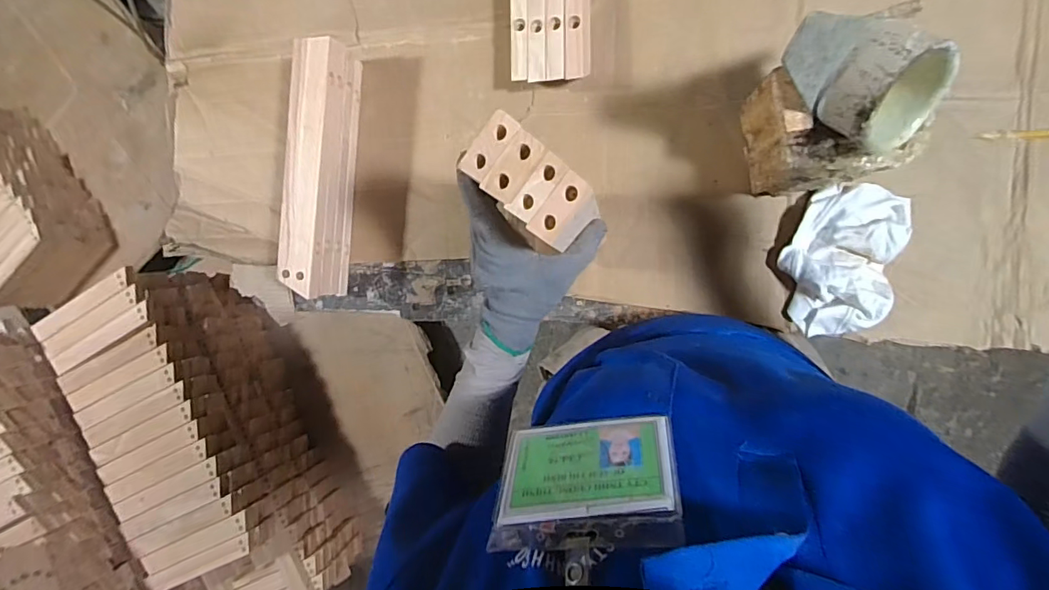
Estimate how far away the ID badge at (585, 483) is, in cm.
28.0
